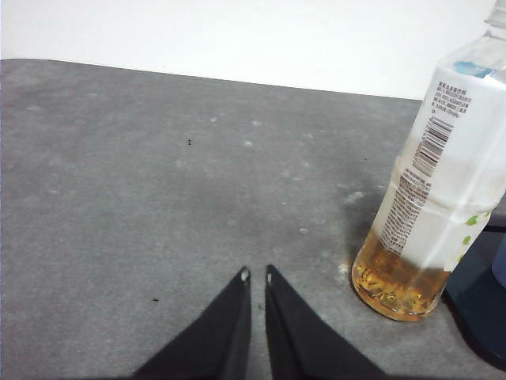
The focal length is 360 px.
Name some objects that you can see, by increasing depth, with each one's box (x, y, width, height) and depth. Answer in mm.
- white plastic bottle: [352, 0, 154, 321], 192 mm
- dark blue object: [445, 222, 61, 148], 283 mm

